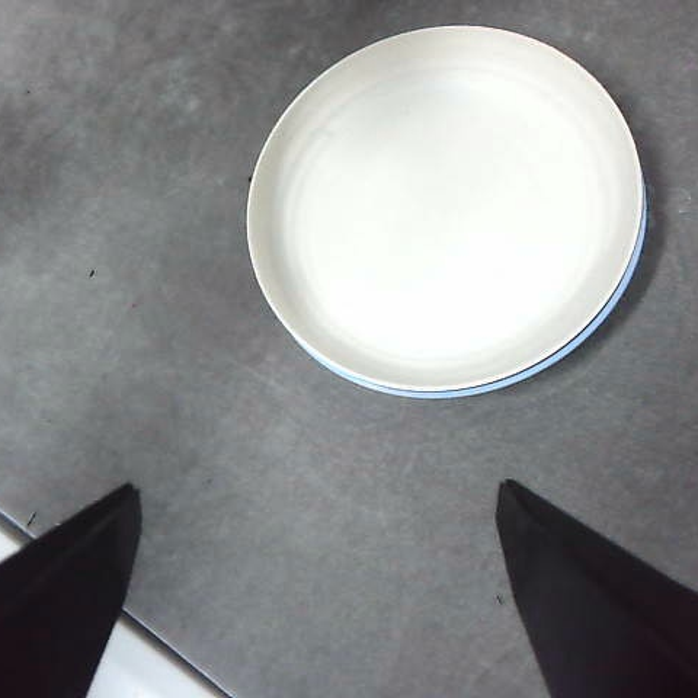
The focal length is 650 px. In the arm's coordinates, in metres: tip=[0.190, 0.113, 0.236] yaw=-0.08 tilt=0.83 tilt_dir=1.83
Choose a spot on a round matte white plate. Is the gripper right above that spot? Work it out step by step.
Round matte white plate: pixel (447, 214)
Going straight down, the gripper lands at: (467, 578)
Error right in the image ≈ 0.006 m (as if seen from straight overhead; perspective puts the point's pixel left of the landing spot)
Error up in the image ≈ 0.190 m
Image right, in the arm's axes = (cos(yaw), sin(yaw)) = (cos(-0.08), sin(-0.08)) = (0.997, -0.080)
Image up, in the arm's axes = (-sin(yaw), cos(yaw)) = (0.080, 0.997)
Move = error right × image right + error up × image up = 0.006 × (0.997, -0.080) + 0.190 × (0.080, 0.997) = (0.021, 0.189) m
Goal = tip + move = (0.190, 0.113) + (0.021, 0.189) = (0.211, 0.302) m
Distance to move = √(0.021² + 0.189²) = 0.190 m
Lined up (within 0.02 m)? 0.190 ≥ 0.02, so no
